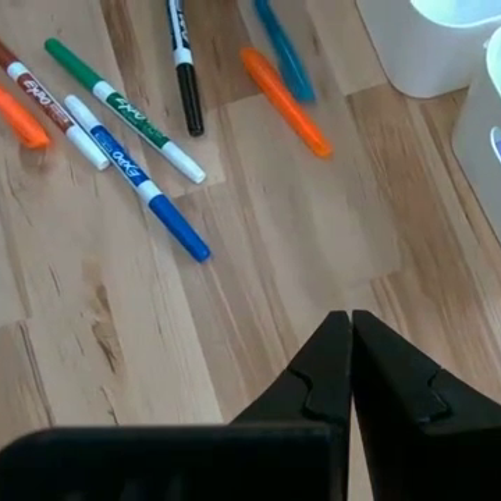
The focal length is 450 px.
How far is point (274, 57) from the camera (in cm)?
29.5
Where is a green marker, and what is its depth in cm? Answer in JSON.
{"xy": [77, 68], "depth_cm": 28.3}
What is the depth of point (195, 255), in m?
0.263
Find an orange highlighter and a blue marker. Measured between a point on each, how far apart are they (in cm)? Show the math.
Orange highlighter: at (260, 68), depth ≈ 28.5 cm
Blue marker: at (149, 192), depth ≈ 26.6 cm
Offset in the image plane ≈ 10.3 cm
Depth offset = 28.5 − 26.6 = 1.9 cm
Total distance = √(offset in the image plane² + depth offset²) = √(10.3² + 1.9²) = 10.5 cm
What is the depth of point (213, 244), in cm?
27.2
